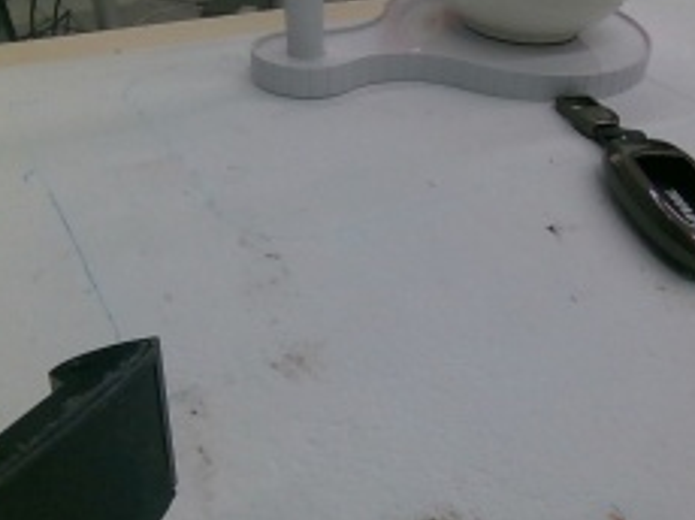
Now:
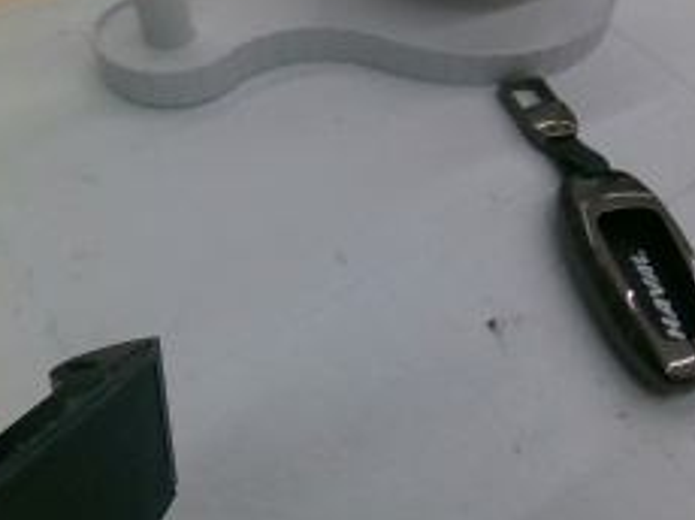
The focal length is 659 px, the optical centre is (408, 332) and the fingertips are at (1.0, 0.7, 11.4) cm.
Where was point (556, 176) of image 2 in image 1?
[601, 152]
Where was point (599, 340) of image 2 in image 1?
[639, 241]
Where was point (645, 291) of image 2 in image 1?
[676, 208]
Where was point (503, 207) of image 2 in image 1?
[559, 166]
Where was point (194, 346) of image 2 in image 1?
[319, 222]
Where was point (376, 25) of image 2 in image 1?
[461, 55]
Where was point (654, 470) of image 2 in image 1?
[690, 322]
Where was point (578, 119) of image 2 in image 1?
[620, 117]
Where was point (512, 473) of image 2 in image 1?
[569, 312]
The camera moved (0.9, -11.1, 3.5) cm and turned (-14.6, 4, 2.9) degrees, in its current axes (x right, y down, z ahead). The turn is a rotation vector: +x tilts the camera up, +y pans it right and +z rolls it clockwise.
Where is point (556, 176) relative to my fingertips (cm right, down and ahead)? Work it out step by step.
Same point in image 1: (601, 152)
Lens distortion: small
Without the rotation = (601, 152) rotated by (14.6, -4, -2.9) degrees = (556, -51)
Disparity in y = -51 − 176 = -227 px
Pixels from centre = -51 − 332 = -383 px
Depth = (focal length × move down − pixels from centre × move ahead) ÷ disparity = (659 × (-11.1) − (-383) × 3.5) ÷ (-227) = (-7314.9 − (-1340.5)) ÷ (-227) = -5974.4 ÷ (-227) = 26.3 cm
Right of the camera = (x − centre x) × depth ÷ focal length = (556 − 408) × 26.3 ÷ 659 = 5.9 cm
Down from the camera = (y − centre y) × depth ÷ focal length = (176 − 332) × 26.3 ÷ 659 = -6.2 cm
Offset = (right, down, depth) − fingertips = (5.9, -6.2, 26.3) − (1.0, 0.7, 11.4) = (4.9, -6.9, 14.9) cm
Between the fingers? no
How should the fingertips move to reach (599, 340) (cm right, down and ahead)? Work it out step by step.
Same point in image 1: (639, 241)
Lens distortion: small
Without the rotation = (639, 241) rotated by (14.6, -4, -2.9) degrees = (594, 52)
Disparity in y = 52 − 340 = -288 px
Pixels from centre = 52 − 332 = -280 px
Depth = (focal length × move down − pixels from centre × move ahead) ÷ disparity = (659 × (-11.1) − (-280) × 3.5) ÷ (-288) = (-7314.9 − (-980)) ÷ (-288) = -6334.9 ÷ (-288) = 22.0 cm
Right of the camera = (x − centre x) × depth ÷ focal length = (599 − 408) × 22.0 ÷ 659 = 6.4 cm
Down from the camera = (y − centre y) × depth ÷ focal length = (340 − 332) × 22.0 ÷ 659 = 0.3 cm
Offset = (right, down, depth) − fingertips = (6.4, 0.3, 22.0) − (1.0, 0.7, 11.4) = (5.4, -0.4, 10.6) cm
Between the fingers? no
